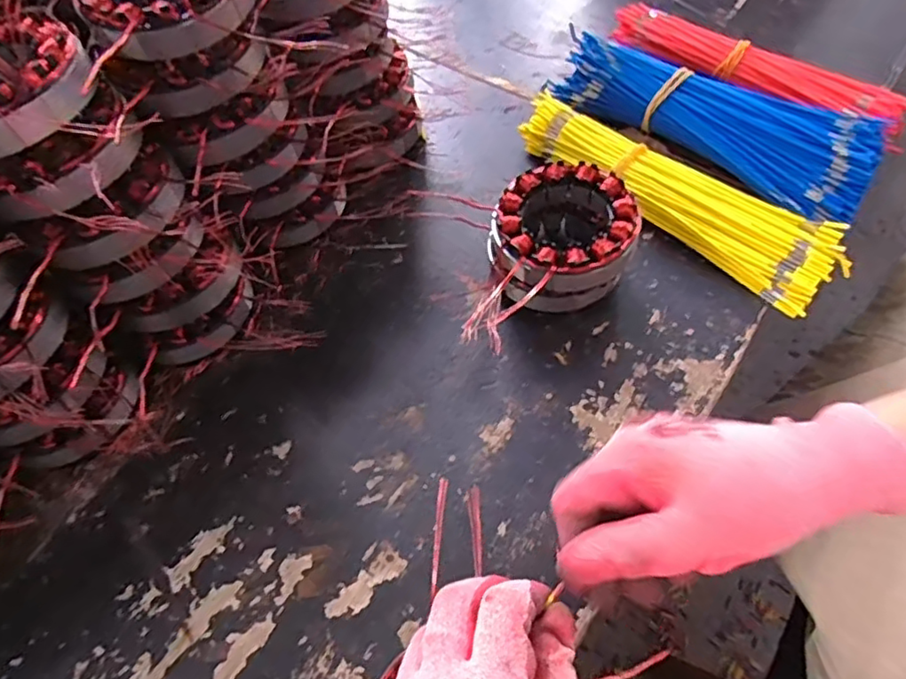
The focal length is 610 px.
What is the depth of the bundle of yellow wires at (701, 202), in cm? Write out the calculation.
Edge pixels: (518, 128), (850, 275)
Real span ~ 26.5 cm
Span in the image = sqrt((850 - 518)**2 + (275 - 128)**2) = 363 px
Depth = focal length * real span / span in the image = 610 * 26.5 / 363 = 44.5 cm
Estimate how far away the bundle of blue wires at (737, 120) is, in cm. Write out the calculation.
Edge pixels: (549, 85), (870, 180)
Real span ~ 26.2 cm
Span in the image = sqrt((870 - 549)**2 + (180 - 85)**2) = 335 px
Depth = focal length * real span / span in the image = 610 * 26.2 / 335 = 47.7 cm
